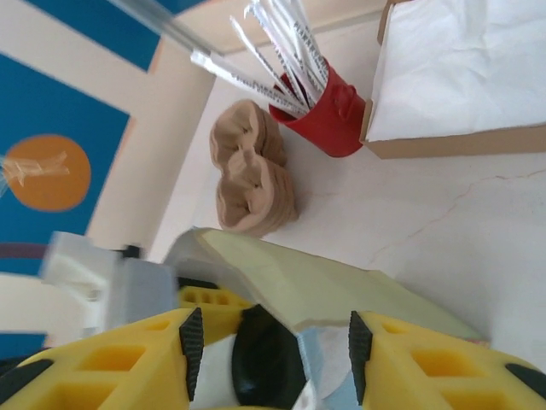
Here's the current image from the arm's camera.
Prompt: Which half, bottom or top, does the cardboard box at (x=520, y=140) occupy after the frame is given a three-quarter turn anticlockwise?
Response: Bottom.

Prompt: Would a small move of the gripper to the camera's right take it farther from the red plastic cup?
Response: No.

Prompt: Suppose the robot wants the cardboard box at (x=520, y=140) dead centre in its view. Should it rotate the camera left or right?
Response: Right.

